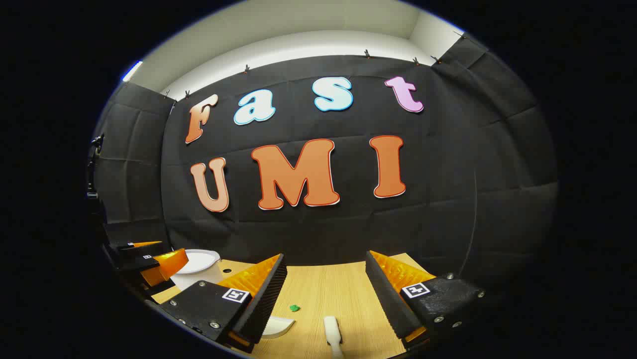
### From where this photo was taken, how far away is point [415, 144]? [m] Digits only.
0.61

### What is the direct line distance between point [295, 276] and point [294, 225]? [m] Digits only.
0.27

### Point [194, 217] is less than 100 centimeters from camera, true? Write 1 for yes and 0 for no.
1

